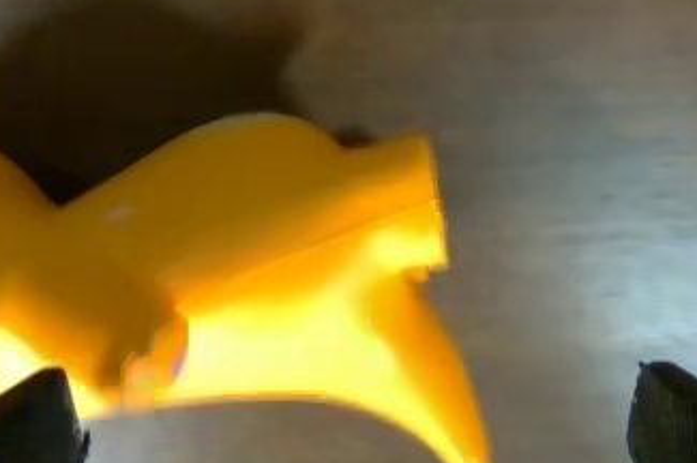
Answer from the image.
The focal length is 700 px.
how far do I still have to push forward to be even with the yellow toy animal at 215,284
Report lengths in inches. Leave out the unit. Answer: 1.2
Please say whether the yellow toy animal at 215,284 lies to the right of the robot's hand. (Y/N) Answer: N
